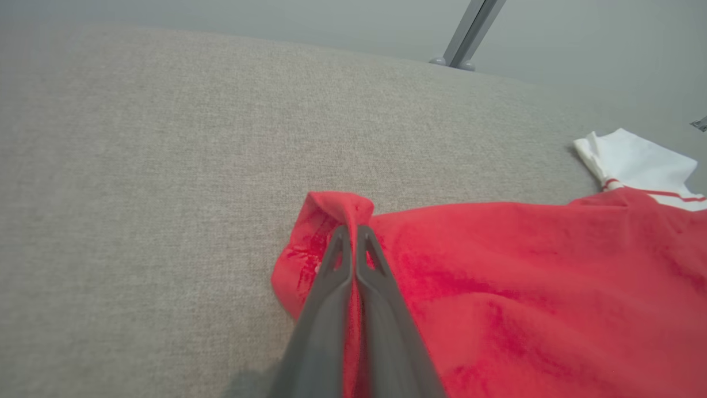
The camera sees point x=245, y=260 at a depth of 12.8 cm.
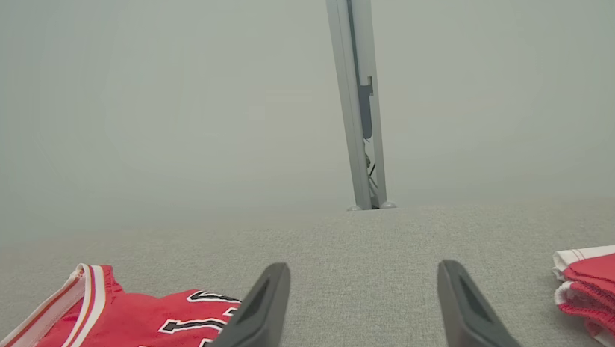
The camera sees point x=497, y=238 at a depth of 37.1 cm.
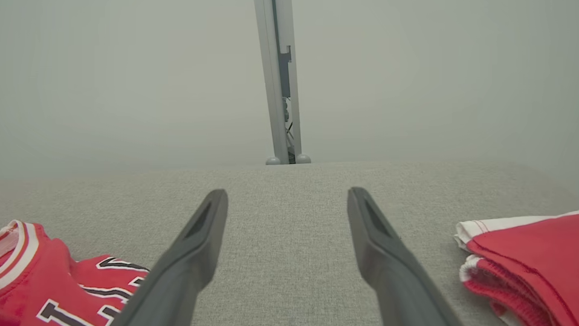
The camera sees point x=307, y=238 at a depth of 29.5 cm.
